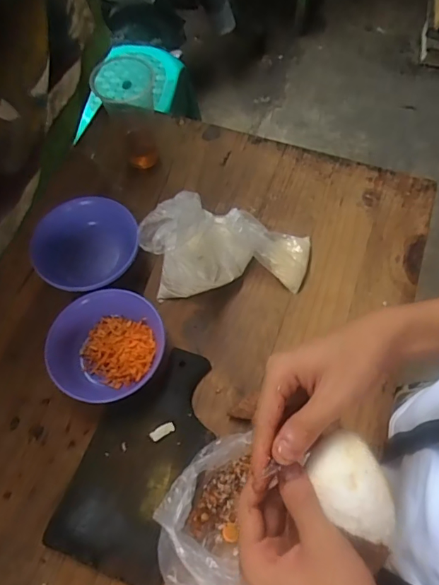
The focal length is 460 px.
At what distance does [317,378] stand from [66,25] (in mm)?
1060

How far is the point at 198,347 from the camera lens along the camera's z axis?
0.64 meters

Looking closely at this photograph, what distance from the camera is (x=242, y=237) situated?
651 mm

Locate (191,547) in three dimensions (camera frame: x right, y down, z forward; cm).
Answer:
(-2.8, 25.4, 46.0)

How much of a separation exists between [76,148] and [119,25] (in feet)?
5.38

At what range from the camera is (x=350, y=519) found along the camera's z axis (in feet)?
0.99

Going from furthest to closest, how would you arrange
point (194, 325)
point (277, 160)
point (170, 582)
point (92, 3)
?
1. point (92, 3)
2. point (277, 160)
3. point (194, 325)
4. point (170, 582)

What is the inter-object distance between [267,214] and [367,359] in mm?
457

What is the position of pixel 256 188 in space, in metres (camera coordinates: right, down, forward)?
(0.064, -0.178, 0.785)

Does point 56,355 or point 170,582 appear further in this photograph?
point 56,355

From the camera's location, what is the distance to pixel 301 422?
30.6 cm

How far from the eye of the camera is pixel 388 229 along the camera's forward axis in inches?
27.96

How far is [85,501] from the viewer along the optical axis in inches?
21.62

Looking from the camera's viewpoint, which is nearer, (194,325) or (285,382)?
(285,382)

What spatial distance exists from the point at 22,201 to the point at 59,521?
0.63 metres

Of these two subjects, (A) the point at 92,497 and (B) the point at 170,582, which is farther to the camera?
(A) the point at 92,497

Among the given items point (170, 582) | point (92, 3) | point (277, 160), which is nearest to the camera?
point (170, 582)

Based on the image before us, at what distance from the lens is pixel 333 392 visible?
1.021ft

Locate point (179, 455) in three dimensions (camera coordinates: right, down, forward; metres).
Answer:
(-0.049, 0.198, 0.563)

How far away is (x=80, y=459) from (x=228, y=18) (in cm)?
250.4

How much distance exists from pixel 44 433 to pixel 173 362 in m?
0.19

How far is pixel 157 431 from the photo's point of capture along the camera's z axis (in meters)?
0.57

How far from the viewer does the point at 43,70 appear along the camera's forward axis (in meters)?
0.92
